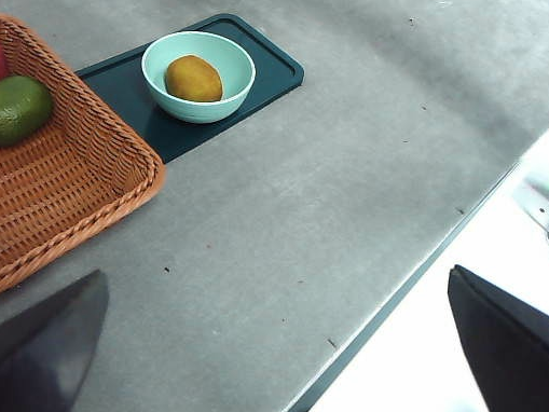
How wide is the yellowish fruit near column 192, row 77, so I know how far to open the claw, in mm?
60
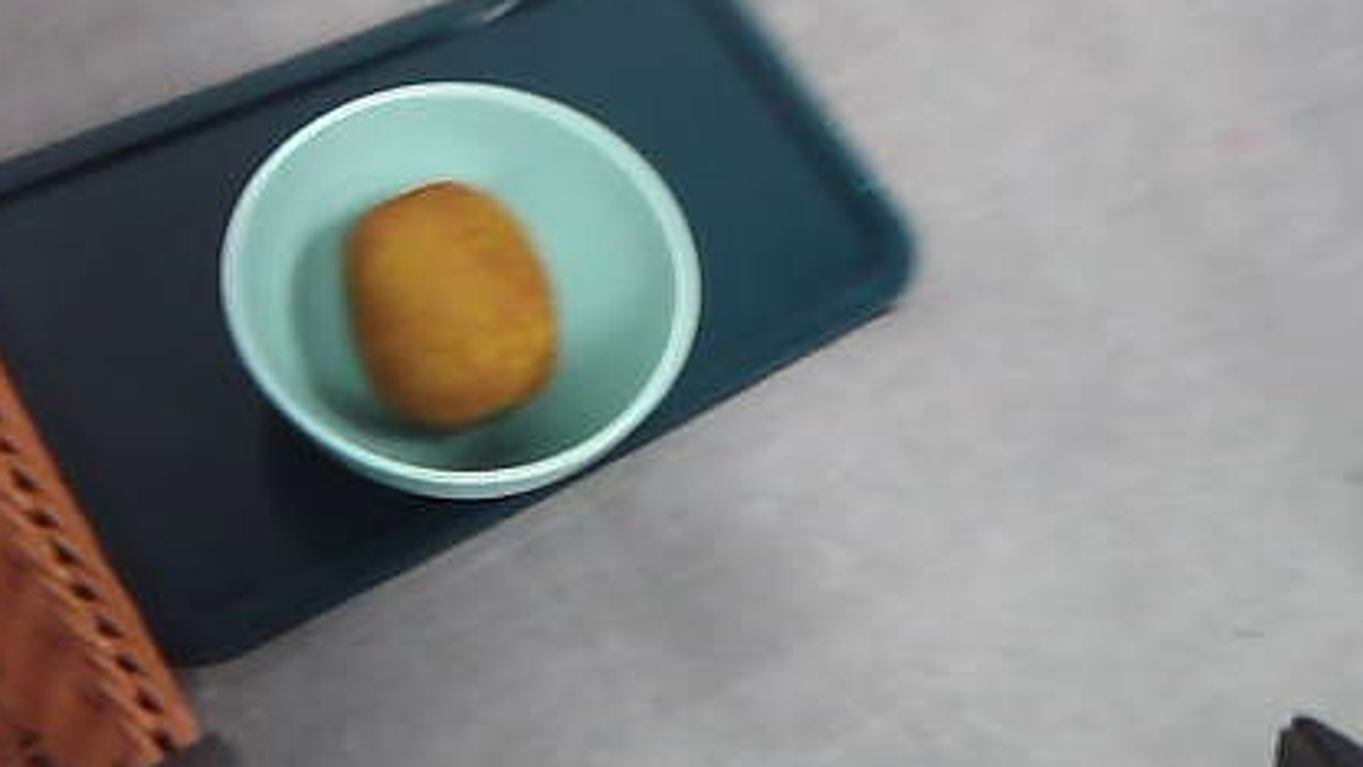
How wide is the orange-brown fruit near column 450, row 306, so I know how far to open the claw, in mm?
54
